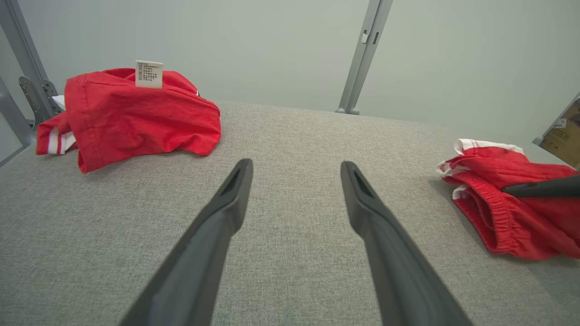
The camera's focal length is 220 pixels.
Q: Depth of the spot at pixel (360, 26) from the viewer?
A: 63.1 cm
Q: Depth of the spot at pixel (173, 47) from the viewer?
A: 62.2 cm
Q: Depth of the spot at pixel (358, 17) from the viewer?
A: 61.7 cm
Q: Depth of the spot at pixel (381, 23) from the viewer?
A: 63.5 cm
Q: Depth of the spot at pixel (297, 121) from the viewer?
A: 38.7 cm
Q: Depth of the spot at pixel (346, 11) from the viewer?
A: 60.7 cm
